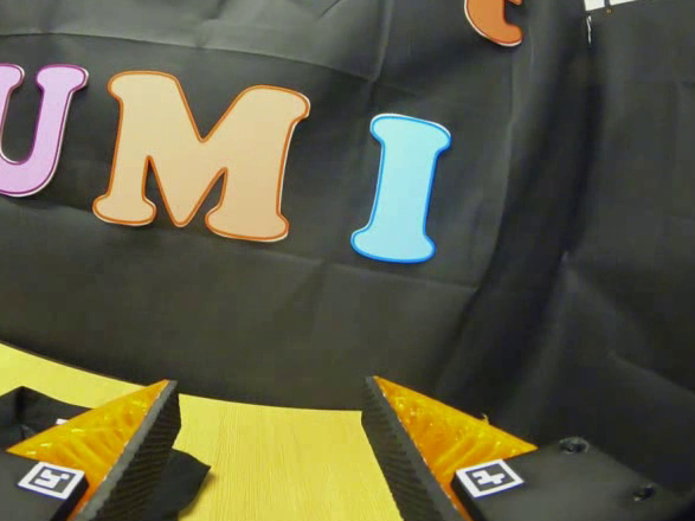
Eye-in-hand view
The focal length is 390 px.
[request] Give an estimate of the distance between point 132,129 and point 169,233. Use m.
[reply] 0.215m
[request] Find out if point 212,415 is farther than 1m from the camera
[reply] no
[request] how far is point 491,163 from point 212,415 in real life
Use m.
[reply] 0.760m
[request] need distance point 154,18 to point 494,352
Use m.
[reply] 1.064m
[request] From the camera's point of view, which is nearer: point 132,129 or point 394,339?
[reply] point 132,129
